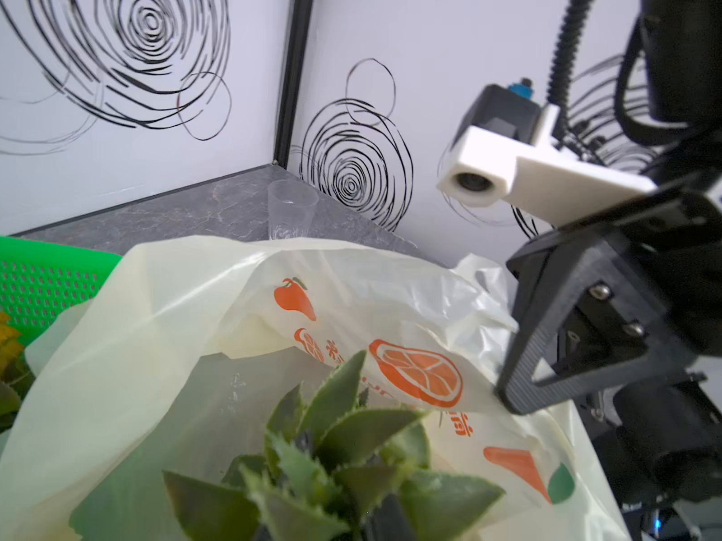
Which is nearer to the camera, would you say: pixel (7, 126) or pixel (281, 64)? pixel (7, 126)
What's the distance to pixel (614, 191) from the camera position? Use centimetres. 15.6
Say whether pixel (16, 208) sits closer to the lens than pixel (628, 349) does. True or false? False
